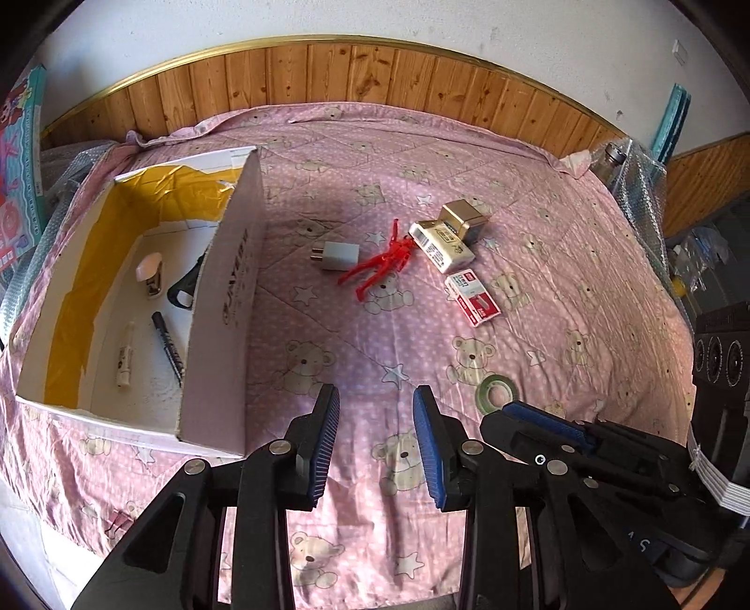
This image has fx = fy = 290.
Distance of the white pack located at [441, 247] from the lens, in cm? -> It's 33.6 cm away.
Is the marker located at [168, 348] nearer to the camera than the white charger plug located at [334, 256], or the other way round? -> The marker is nearer.
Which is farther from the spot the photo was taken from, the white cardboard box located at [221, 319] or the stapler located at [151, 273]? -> The stapler is more distant.
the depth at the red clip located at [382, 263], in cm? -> Maybe 34.6 cm.
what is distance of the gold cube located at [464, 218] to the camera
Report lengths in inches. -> The camera is 13.9 in from the gold cube located at [464, 218].
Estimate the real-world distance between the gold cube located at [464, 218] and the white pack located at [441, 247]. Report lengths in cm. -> Approximately 6.2 cm.
